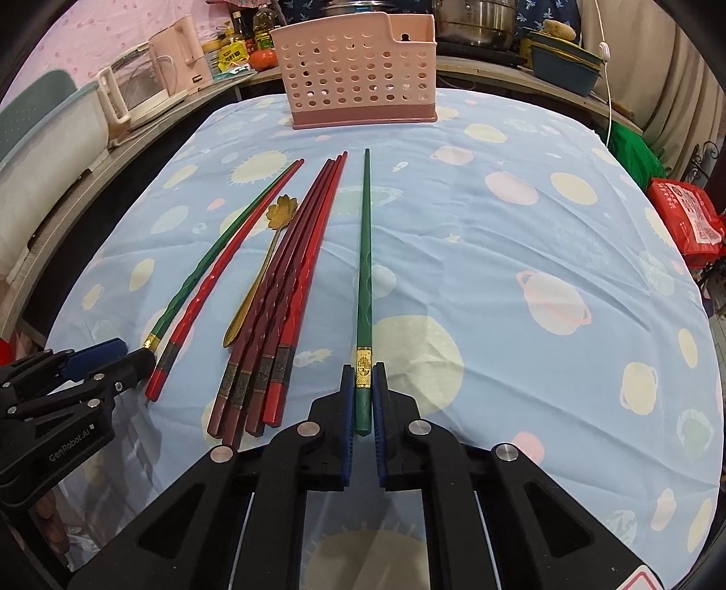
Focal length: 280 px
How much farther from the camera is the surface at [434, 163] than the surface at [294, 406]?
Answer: 9.9 centimetres
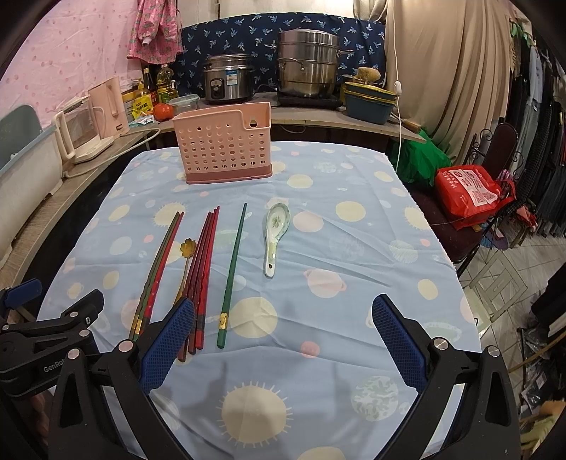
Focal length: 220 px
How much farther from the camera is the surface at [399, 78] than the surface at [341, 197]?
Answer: 42.7 centimetres
